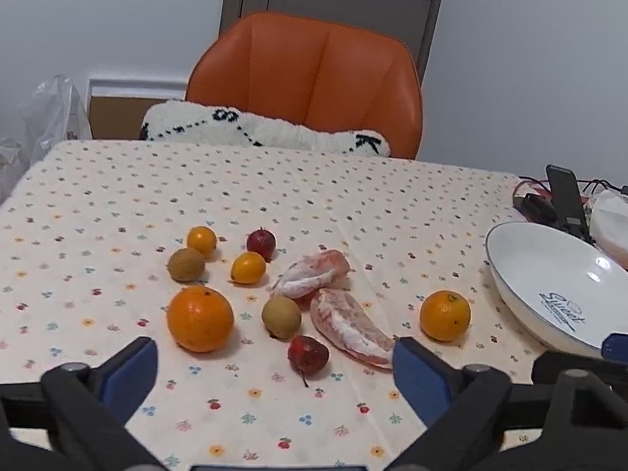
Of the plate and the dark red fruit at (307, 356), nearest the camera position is the dark red fruit.
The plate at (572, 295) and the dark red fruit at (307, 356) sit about 12.2in from each other.
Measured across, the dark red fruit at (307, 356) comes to 0.9in.
